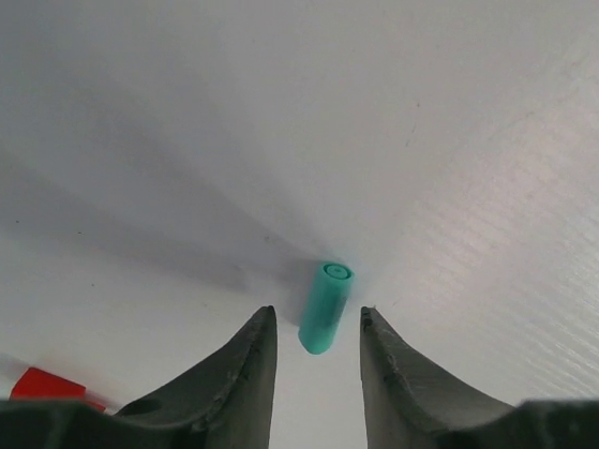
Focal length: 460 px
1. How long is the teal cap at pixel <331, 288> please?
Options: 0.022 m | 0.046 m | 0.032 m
0.032 m
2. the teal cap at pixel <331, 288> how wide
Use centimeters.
1.2 cm
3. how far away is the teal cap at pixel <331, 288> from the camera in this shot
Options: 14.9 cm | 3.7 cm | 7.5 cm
14.9 cm
